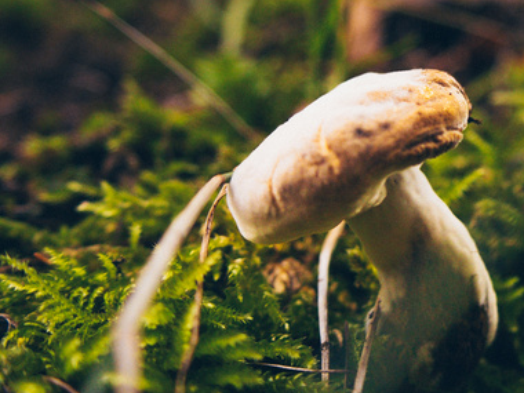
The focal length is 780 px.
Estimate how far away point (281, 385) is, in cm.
15.0
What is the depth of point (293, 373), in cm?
15.3
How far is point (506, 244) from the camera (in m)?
0.188
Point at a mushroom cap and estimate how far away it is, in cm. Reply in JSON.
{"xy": [344, 150], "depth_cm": 12.6}
